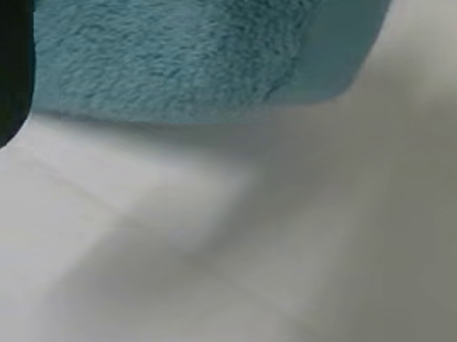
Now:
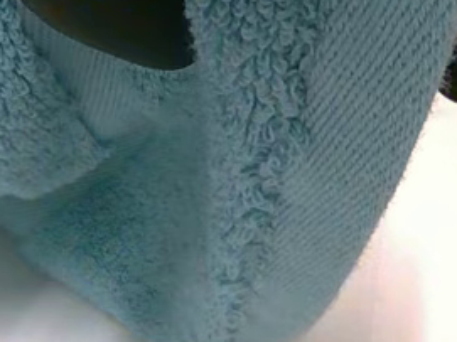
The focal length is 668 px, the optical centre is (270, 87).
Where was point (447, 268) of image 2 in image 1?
out of view
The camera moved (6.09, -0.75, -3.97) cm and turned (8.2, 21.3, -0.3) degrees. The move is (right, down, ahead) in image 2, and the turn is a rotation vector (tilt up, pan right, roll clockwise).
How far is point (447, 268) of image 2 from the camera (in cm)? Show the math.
Same point in image 1: out of view, so can't triangulate
Estimated depth ≈ 31.4 cm
